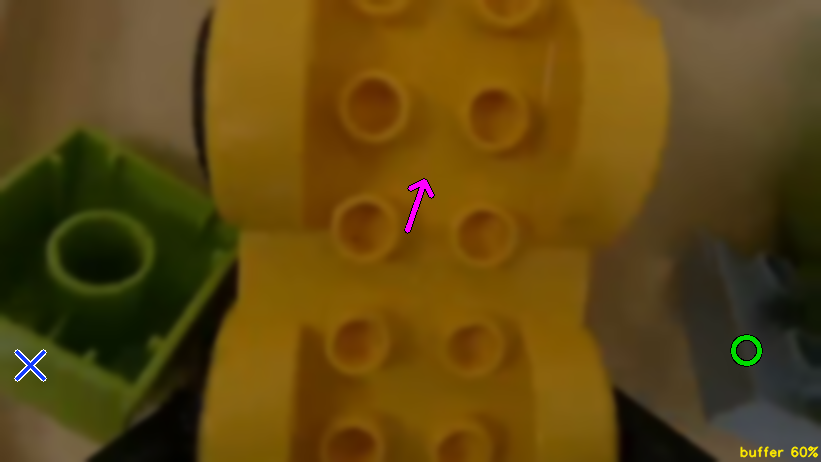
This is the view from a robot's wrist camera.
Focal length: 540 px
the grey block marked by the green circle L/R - Right.
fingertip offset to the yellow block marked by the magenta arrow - Right: 0.1 in; up: 1.9 in; back: 0.3 in.
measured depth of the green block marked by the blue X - 2.9 in.
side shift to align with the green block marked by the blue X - Left: 2.0 in.
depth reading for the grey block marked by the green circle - 3.1 in.
